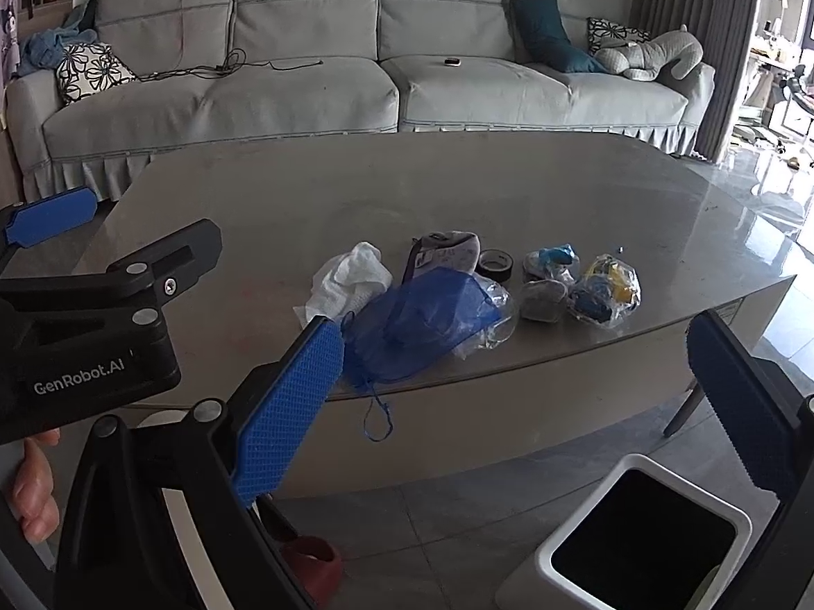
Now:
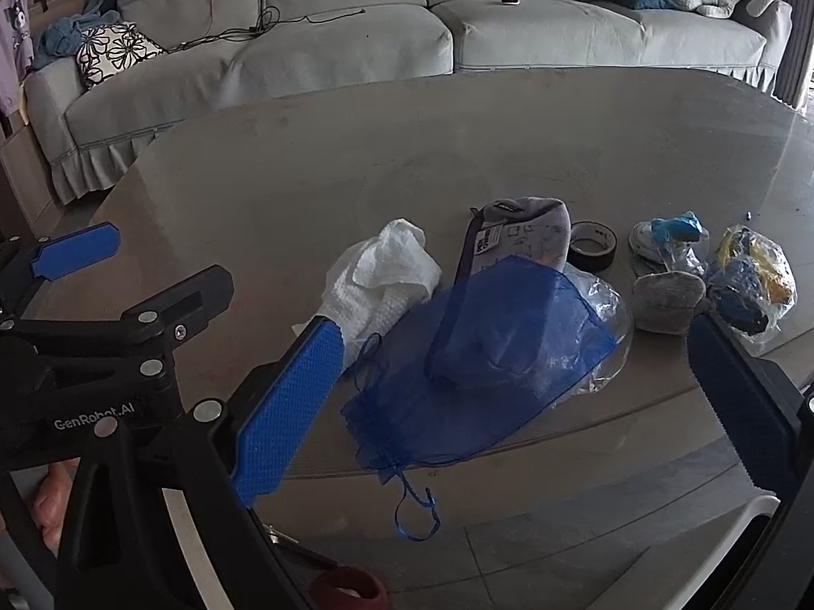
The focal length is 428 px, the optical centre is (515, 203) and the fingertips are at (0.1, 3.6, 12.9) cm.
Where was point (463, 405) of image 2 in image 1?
[406, 352]
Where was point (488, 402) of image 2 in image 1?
[422, 349]
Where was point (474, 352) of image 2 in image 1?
[415, 317]
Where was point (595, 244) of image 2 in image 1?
[498, 264]
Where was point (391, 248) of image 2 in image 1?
[359, 260]
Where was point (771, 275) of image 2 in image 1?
[620, 285]
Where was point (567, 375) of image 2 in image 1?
[471, 335]
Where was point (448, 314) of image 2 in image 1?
[399, 300]
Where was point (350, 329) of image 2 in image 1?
[333, 310]
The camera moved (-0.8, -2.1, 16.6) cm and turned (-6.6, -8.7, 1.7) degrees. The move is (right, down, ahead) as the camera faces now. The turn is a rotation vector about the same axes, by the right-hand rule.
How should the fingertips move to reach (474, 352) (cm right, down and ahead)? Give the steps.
Same point in image 1: (415, 317)
Lens distortion: small
Without the rotation = (415, 317) rotated by (6.6, 8.7, -1.7) degrees = (486, 265)
Shift in y = 265 - 352 = -87 px
Pixels from centre = 265 - 203 = 62 px
Depth = (focal length * move down - pixels from centre * move ahead) / shift = (428 * (-2.1) - 62 * 16.6) / (-87) = (-898.8 - 1029.2) / (-87) = -1928 / (-87) = 22.2 cm
Right of the camera: about -2.2 cm
Down from the camera: about 8.1 cm
From the fingertips = (right, down, depth) - fingertips = (-2.2, 8.1, 22.2) - (0.1, 3.6, 12.9) = (-2.3, 4.5, 9.3) cm
Would closing now pinch that exact spot? no
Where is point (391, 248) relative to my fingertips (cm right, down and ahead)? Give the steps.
Same point in image 1: (359, 260)
Lens distortion: too large to triangulate
Estimated depth: about 31.6 cm
Right of the camera: about -9.5 cm
Down from the camera: about 3.4 cm
From the fingertips = (right, down, depth) - fingertips = (-9.5, 3.4, 31.6) - (0.1, 3.6, 12.9) = (-9.6, -0.2, 18.7) cm
Would closing now pinch that exact spot? no
